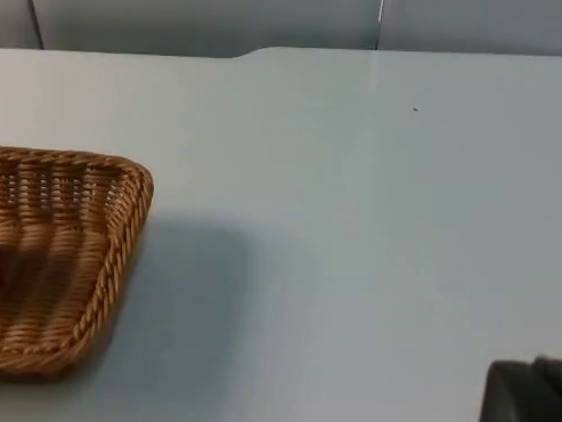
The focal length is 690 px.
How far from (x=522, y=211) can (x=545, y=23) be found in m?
0.294

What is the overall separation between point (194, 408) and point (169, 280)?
0.118 m

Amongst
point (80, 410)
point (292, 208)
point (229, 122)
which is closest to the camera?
point (80, 410)

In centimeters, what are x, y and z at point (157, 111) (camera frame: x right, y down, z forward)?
(-12.7, -10.3, 71.9)

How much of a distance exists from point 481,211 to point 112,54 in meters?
0.449

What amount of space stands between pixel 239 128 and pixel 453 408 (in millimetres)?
353

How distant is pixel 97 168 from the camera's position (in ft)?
1.771

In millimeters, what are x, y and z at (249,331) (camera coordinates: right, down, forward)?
(-24, 90, 514)

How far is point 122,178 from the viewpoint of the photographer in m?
0.539

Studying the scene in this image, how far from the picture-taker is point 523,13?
2.618ft

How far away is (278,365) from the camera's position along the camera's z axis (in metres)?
0.493

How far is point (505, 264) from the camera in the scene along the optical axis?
574mm

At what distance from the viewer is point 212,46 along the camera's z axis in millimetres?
858

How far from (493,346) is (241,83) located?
397 millimetres

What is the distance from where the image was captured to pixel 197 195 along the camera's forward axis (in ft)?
2.049

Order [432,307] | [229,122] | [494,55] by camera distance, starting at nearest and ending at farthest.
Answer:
[432,307], [229,122], [494,55]

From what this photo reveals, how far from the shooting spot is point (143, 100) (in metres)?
0.732

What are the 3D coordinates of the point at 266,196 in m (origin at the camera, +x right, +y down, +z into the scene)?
(-0.013, -0.013, 0.626)

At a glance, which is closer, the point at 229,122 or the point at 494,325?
the point at 494,325

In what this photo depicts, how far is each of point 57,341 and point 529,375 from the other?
379 mm

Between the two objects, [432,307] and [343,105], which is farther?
[343,105]

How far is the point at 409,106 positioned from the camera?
0.738 meters
